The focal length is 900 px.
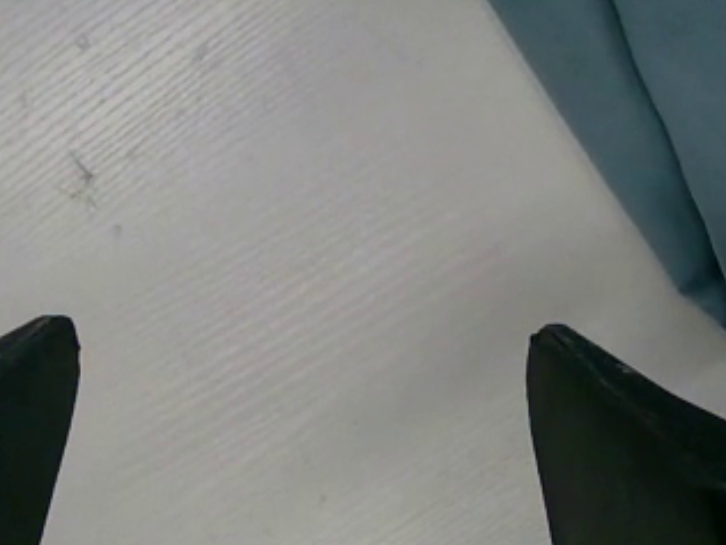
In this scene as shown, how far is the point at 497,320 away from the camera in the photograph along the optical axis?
0.325 m

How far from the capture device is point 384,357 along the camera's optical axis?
32.7 centimetres

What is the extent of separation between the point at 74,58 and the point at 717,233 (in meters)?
0.232

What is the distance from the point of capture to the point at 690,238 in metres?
0.317

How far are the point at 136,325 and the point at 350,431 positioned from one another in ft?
0.284

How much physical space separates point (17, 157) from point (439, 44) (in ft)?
0.512

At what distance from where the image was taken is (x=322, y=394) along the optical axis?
328mm

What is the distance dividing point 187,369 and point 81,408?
4.2 cm

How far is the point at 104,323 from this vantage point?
1.064 feet

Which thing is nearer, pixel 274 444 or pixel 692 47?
pixel 692 47

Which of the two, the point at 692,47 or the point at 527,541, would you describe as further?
the point at 527,541

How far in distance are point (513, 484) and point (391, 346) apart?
0.222 feet

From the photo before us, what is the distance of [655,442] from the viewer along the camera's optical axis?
94mm

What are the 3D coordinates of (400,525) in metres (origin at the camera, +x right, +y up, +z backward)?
(0.014, -0.093, -0.334)

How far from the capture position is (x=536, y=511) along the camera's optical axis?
0.334m

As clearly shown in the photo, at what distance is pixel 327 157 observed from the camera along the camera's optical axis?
318mm

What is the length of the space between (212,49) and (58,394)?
0.650 feet

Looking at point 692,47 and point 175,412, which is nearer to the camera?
point 692,47

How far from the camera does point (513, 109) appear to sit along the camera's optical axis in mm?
316

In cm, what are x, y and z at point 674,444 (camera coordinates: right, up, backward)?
(3.2, -1.8, -9.3)

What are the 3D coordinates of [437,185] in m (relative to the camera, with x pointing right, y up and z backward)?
(0.026, 0.031, -0.319)
